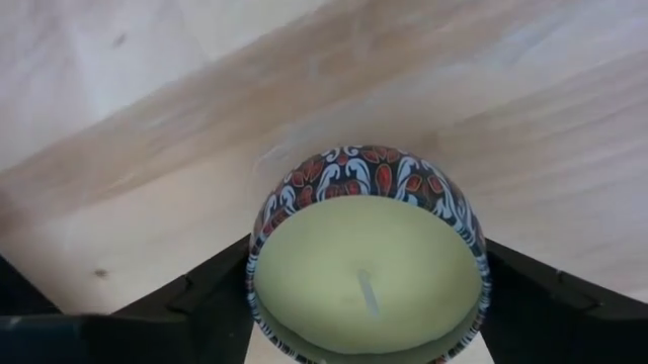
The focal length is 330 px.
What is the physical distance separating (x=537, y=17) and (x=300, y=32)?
6.5cm

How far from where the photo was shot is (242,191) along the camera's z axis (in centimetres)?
12.2

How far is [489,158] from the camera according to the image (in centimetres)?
10.8

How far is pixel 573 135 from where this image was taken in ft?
0.336

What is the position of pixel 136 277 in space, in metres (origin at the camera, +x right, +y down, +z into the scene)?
(-0.086, 0.042, 0.148)

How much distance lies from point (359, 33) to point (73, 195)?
0.125m

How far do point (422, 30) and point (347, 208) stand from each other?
57 millimetres

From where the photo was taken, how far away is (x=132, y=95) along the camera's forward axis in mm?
108

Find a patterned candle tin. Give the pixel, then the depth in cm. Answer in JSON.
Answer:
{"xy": [367, 252], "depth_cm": 8.0}

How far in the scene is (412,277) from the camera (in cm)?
8.2

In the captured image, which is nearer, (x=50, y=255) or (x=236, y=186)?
(x=236, y=186)

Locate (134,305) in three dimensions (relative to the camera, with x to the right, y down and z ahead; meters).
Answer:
(-0.037, 0.023, 0.062)

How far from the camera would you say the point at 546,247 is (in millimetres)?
123

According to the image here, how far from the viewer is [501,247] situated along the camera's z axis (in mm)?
89

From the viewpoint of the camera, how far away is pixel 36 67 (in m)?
0.106

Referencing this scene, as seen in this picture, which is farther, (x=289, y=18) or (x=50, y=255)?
(x=50, y=255)
